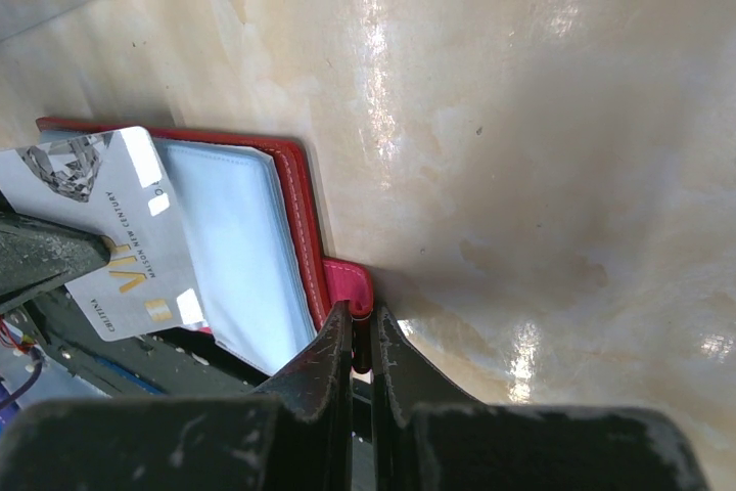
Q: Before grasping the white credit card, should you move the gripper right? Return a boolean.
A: false
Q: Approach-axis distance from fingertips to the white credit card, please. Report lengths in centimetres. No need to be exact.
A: 4 centimeters along the approach axis.
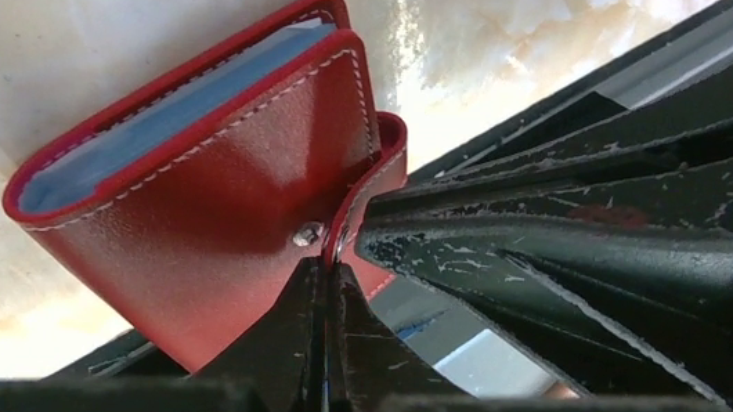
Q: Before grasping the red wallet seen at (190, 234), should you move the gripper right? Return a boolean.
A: false
